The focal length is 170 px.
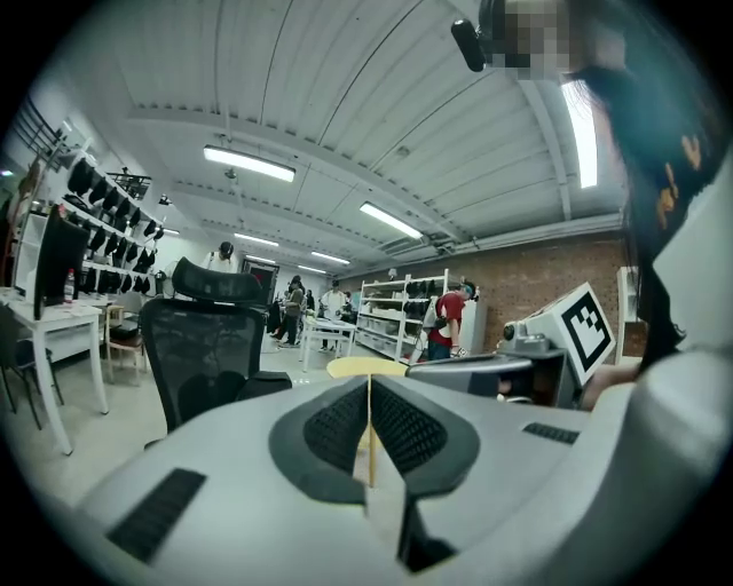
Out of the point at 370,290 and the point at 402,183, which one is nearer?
the point at 402,183

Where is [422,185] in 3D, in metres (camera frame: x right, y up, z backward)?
(0.741, 1.430, -2.063)

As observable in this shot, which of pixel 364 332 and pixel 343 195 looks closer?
pixel 343 195

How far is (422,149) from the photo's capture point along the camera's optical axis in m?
1.48

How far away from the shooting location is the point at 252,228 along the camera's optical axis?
158.49 inches

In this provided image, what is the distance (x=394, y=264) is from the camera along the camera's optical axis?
4.70 m

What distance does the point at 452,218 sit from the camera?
261.3cm

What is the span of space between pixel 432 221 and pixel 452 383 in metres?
2.87

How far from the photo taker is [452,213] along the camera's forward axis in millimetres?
2499

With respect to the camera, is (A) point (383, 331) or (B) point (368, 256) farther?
(B) point (368, 256)

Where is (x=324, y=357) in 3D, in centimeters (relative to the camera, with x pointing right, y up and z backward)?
(-80.3, -125.4, -310.2)

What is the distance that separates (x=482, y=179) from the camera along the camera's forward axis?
164.5 cm

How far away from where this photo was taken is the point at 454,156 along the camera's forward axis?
146.1 centimetres

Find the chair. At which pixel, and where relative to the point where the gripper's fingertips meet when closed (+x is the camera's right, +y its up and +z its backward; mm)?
(212,345), offset (-618, -158, -422)

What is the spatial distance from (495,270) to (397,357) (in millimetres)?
2476

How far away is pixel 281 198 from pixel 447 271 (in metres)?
3.23

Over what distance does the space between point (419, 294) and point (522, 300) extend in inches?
70.83

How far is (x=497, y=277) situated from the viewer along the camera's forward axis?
2.56 metres
